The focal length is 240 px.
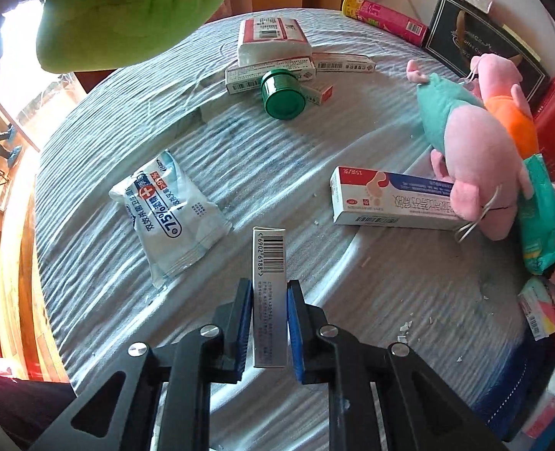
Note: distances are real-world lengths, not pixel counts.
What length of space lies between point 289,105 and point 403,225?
0.507ft

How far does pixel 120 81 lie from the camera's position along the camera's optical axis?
0.928 ft

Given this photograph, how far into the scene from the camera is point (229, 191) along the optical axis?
0.194 metres

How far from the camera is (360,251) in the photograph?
175mm

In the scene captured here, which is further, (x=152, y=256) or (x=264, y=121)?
(x=264, y=121)

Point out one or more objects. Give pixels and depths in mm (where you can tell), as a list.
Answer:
- green jar (283, 95): 201 mm
- pink tube (386, 18)
- barcode (273, 253): 120 mm

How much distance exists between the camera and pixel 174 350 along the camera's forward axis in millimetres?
69

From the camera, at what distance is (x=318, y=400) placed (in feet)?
0.433

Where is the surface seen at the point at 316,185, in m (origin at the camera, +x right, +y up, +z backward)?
(0.033, 0.034, -0.196)

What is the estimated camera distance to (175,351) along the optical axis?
0.211 ft

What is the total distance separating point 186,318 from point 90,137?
0.273 meters

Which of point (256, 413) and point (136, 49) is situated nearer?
point (136, 49)

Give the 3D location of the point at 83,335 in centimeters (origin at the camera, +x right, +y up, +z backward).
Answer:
(-17.1, -9.8, -13.9)

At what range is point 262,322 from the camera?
10.9 centimetres

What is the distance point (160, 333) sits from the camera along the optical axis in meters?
0.146

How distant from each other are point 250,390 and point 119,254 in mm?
153

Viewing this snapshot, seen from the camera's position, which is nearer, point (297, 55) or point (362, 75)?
point (297, 55)

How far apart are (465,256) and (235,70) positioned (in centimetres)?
31.4
